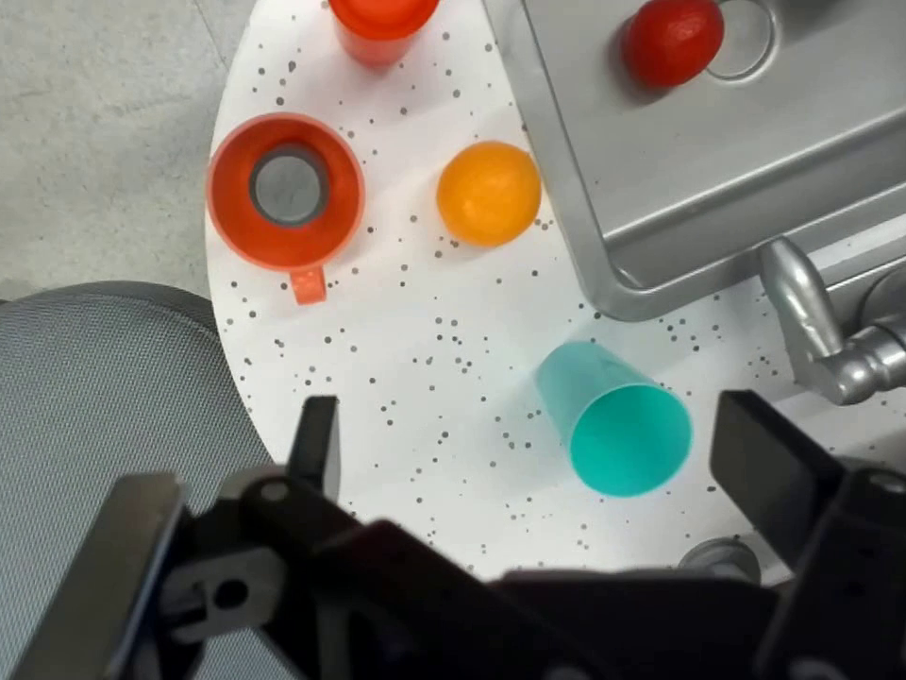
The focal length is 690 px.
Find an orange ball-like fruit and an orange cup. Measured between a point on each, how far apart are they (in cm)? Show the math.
Orange ball-like fruit: at (488, 195), depth ≈ 26.5 cm
Orange cup: at (233, 212), depth ≈ 26.2 cm
Offset across the image ≈ 9.7 cm
Depth offset = 26.5 − 26.2 = 0.3 cm
Total distance = √(offset across the image² + depth offset²) = √(9.7² + 0.3²) = 9.7 cm
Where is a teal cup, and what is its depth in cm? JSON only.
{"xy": [630, 439], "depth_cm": 27.7}
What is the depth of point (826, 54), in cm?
35.4
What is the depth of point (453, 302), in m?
0.316
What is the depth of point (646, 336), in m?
0.326
